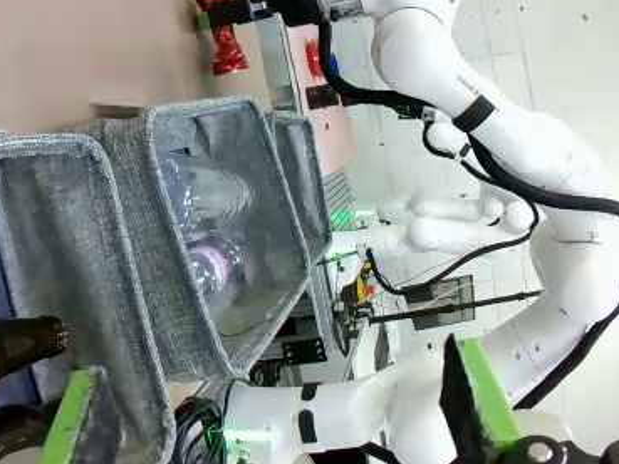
Depth-wise, which is further back, the spot at <230, 314> or the spot at <522, 12>?
A. the spot at <230, 314>
B. the spot at <522, 12>
B.
I'd like to know which is nearer the camera: the spot at <71, 268> or the spot at <517, 17>.
A. the spot at <517, 17>
B. the spot at <71, 268>
B.
Estimate depth: the spot at <599, 119>.
A. 339 centimeters
B. 541 centimeters
A.
depth of the spot at <460, 27>
A. 665 centimeters
B. 345 centimeters
B.
